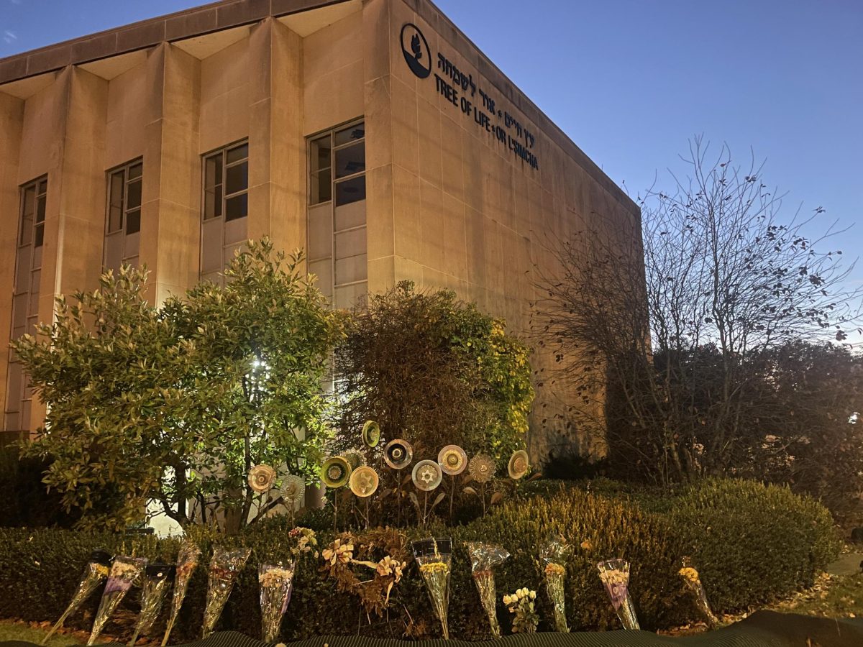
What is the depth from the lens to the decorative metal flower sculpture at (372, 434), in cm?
789.8
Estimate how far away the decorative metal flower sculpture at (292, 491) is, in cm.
701.6
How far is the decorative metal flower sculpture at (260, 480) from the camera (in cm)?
646.9
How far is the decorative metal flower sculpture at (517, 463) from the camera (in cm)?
743.4
